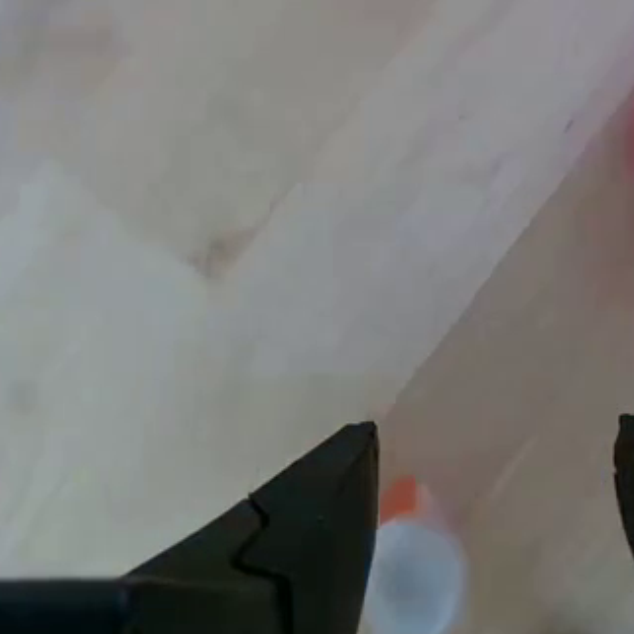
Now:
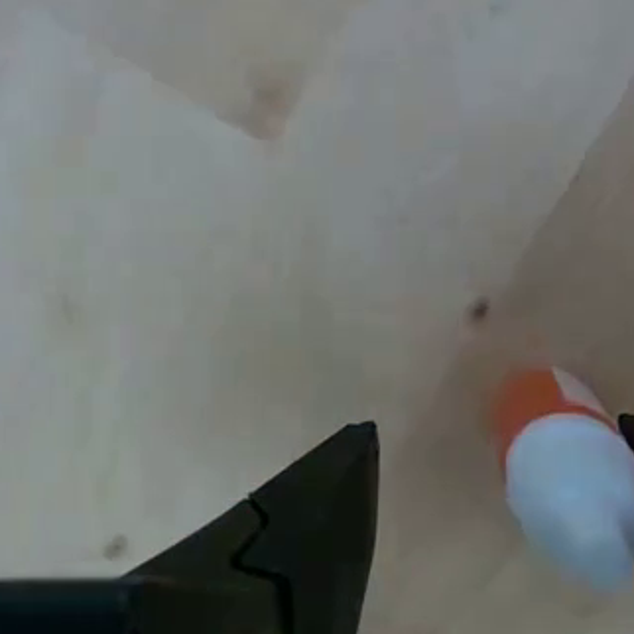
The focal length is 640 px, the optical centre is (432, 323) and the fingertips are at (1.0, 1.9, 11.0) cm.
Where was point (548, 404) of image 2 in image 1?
[408, 505]
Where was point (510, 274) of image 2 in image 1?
[400, 394]
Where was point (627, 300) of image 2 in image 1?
[487, 422]
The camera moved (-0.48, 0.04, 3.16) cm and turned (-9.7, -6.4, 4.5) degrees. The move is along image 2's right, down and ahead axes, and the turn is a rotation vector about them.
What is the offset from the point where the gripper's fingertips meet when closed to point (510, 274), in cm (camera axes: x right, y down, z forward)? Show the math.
Match in image 1: (400, 394)
Lens distortion: small
Without the rotation = (400, 394) rotated by (9.7, 6.4, -4.5) degrees = (473, 285)
Disparity in x = 473 − 510 = -37 px
Pixels from centre = 473 − 432 = 41 px
Depth = (focal length × move right − pixels from centre × move ahead) ÷ disparity = (640 × (-0.48) − 41 × 3.16) ÷ (-37) = (-307.2 − 129.56) ÷ (-37) = -436.76 ÷ (-37) = 11.8 cm
Right of the camera = (x − centre x) × depth ÷ focal length = (510 − 432) × 11.8 ÷ 640 = 1.4 cm
Down from the camera = (y − centre y) × depth ÷ focal length = (274 − 323) × 11.8 ÷ 640 = -0.9 cm
Offset = (right, down, depth) − fingertips = (1.4, -0.9, 11.8) − (1.0, 1.9, 11.0) = (0.4, -2.8, 0.8) cm
If I closed now, would that point be between the fingertips? no
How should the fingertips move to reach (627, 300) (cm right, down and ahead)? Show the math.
Match in image 1: (487, 422)
Lens distortion: small
Without the rotation = (487, 422) rotated by (9.7, 6.4, -4.5) degrees = (563, 306)
Disparity in x = 563 − 627 = -64 px
Pixels from centre = 563 − 432 = 131 px
Depth = (focal length × move right − pixels from centre × move ahead) ÷ disparity = (640 × (-0.48) − 131 × 3.16) ÷ (-64) = (-307.2 − 413.96) ÷ (-64) = -721.16 ÷ (-64) = 11.3 cm
Right of the camera = (x − centre x) × depth ÷ focal length = (627 − 432) × 11.3 ÷ 640 = 3.4 cm
Down from the camera = (y − centre y) × depth ÷ focal length = (300 − 323) × 11.3 ÷ 640 = -0.4 cm
Offset = (right, down, depth) − fingertips = (3.4, -0.4, 11.3) − (1.0, 1.9, 11.0) = (2.4, -2.3, 0.3) cm
If I closed now, would that point be between the fingertips? no
